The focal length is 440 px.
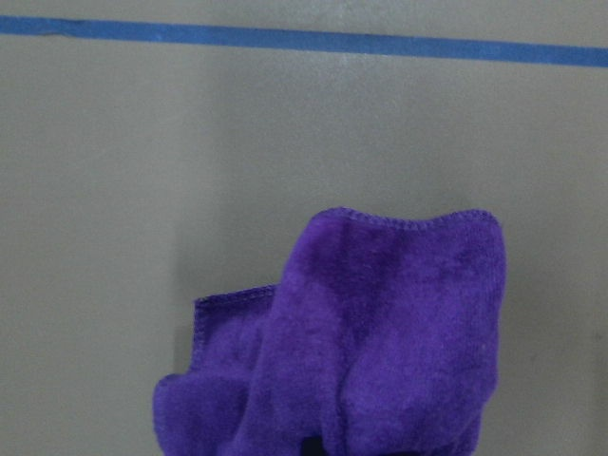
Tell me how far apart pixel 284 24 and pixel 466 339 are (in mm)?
175

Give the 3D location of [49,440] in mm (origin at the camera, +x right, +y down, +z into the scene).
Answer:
(-129, 108, 220)

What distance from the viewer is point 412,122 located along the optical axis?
0.223 meters

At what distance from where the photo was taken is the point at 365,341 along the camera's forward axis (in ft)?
0.583

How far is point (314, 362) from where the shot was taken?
172mm

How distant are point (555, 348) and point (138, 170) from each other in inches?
8.95

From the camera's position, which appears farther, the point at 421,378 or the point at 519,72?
the point at 519,72

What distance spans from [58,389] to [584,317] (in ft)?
0.871

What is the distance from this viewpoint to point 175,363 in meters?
0.220

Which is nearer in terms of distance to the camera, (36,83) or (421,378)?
(421,378)

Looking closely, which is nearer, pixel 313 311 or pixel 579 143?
pixel 313 311

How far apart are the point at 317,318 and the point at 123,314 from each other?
0.348 feet

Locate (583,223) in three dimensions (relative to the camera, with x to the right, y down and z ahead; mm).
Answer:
(139, -1, 218)

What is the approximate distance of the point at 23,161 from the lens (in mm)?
228

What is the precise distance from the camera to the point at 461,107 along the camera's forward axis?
22.3 cm

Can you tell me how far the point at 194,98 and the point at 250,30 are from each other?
45 millimetres

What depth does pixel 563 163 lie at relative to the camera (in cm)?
22.0

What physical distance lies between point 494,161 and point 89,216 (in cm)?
20.8

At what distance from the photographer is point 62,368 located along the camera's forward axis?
0.728 feet

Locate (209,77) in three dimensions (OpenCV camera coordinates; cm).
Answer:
(-4.9, -7.7, 22.7)

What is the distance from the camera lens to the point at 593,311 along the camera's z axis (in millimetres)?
216
